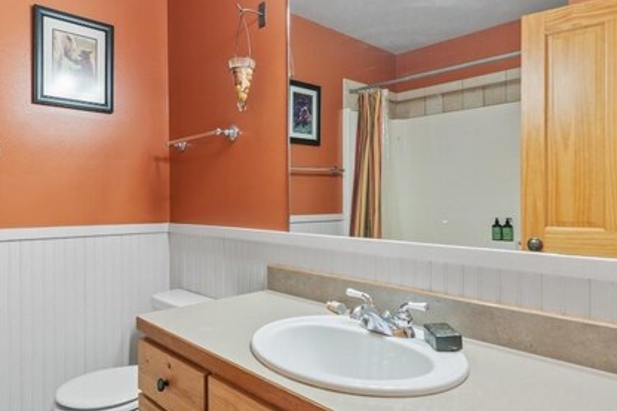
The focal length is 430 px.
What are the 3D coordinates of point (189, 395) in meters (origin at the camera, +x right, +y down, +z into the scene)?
(-0.30, 0.47, 1.07)

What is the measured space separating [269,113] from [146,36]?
3.19 ft

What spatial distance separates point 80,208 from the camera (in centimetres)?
194

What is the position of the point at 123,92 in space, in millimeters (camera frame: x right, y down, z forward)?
(-932, -567, 2088)

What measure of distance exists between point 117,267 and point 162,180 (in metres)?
0.51

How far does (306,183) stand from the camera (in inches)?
64.2

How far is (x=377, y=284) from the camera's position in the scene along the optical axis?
4.39 ft

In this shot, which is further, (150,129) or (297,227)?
(150,129)

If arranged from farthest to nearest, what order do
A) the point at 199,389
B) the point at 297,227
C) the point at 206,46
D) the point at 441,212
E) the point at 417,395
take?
the point at 206,46 > the point at 297,227 > the point at 441,212 > the point at 199,389 > the point at 417,395

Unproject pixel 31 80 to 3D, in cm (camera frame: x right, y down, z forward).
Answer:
(-121, -54, 178)

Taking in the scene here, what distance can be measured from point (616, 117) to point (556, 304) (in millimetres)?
422

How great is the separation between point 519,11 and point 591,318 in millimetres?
732

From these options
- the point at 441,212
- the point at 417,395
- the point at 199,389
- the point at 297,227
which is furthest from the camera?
the point at 297,227

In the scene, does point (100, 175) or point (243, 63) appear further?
point (100, 175)

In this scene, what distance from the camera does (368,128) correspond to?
1445 millimetres

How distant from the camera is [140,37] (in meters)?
2.15

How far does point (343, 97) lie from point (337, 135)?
0.44 ft

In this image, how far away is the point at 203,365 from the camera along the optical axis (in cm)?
102

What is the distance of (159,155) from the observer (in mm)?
2249

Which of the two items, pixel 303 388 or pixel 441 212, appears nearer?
pixel 303 388

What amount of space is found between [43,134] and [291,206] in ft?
3.81

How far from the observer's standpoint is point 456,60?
4.02 ft

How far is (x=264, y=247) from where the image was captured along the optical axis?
1.73 m
